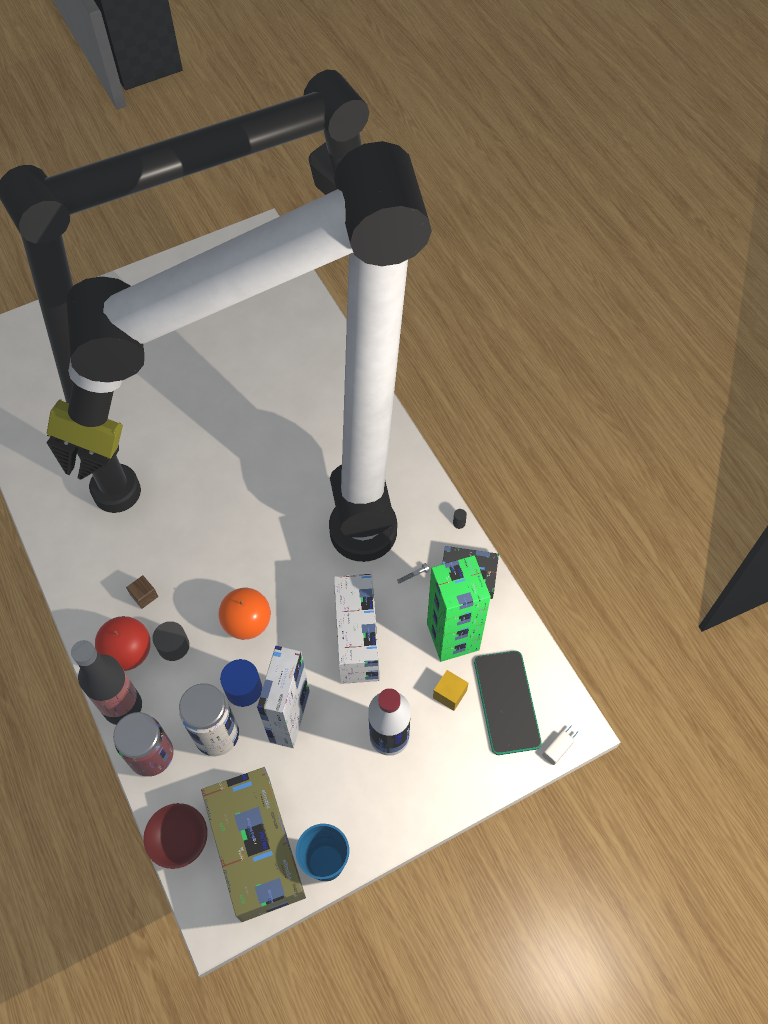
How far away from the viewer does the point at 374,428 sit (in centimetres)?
138.3

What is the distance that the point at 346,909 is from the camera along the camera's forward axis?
2.010 metres

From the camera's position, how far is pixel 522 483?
2457 millimetres

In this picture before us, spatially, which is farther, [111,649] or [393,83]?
[393,83]

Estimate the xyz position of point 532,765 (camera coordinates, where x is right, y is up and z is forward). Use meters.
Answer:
(0.217, -0.370, 1.525)

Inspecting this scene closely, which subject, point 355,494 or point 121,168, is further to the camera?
point 355,494

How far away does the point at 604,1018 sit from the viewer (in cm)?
191.8

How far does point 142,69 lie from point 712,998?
280.6 centimetres

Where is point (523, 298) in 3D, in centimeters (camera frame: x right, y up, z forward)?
(36.3, 55.6, 272.0)

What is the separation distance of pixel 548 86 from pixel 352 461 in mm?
2094

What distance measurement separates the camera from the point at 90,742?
216.8 cm

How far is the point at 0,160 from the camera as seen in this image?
2969 mm

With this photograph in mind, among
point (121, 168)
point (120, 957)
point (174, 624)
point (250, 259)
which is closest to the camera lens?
point (250, 259)

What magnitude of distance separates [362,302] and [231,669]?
632 mm

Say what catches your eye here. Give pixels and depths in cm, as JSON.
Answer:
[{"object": "charger", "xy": [558, 747], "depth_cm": 151.2}, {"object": "cylinder", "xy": [171, 641], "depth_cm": 157.7}]

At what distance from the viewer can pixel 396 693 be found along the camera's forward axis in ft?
4.586

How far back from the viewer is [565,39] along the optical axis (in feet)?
10.497

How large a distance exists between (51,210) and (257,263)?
0.265 m
